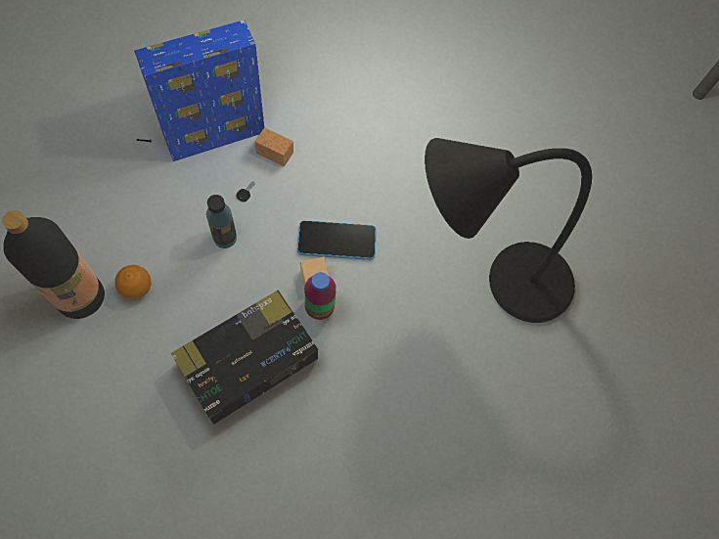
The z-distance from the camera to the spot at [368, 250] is 1.33 m.
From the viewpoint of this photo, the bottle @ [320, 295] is 1.19 m away.
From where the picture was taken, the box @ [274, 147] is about 1.37 m away.
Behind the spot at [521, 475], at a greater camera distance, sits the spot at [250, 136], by 0.23 m.
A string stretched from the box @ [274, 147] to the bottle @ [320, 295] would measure 0.35 m.
